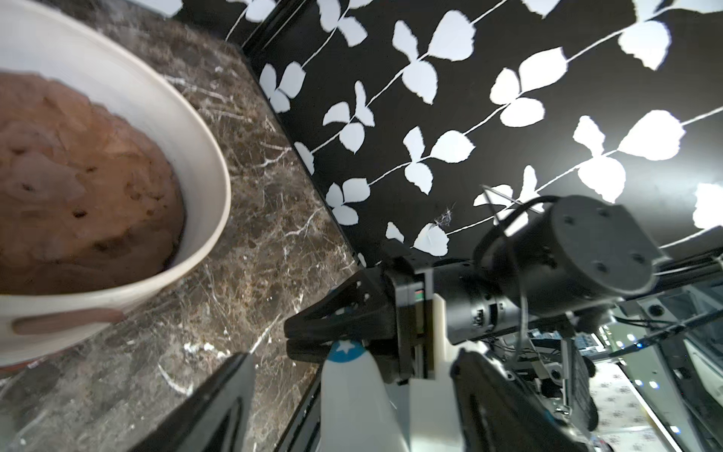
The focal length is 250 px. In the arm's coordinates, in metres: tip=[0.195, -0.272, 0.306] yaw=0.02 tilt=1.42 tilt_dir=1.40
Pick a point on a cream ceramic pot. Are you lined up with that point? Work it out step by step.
Cream ceramic pot: pixel (177, 127)
Spot straight below the gripper: below the image
Offset right in the image ~ -0.110 m
Offset up in the image ~ 0.204 m
Image right, in the arm's axes = (cos(yaw), sin(yaw)) = (cos(0.02), sin(0.02)) = (1.000, 0.020)
Image up, in the arm's axes = (-sin(yaw), cos(yaw)) = (-0.020, 1.000)
Move = offset right * image right + offset up * image up = -0.110 * (1.000, 0.020) + 0.204 * (-0.020, 1.000) = (-0.114, 0.202) m
Goal = tip + move = (0.195, -0.272) + (-0.114, 0.202) = (0.081, -0.070) m
Length of the move = sqrt((-0.114)**2 + 0.202**2) = 0.232 m
Lined up (within 0.02 m)? 0.232 >= 0.02, so no
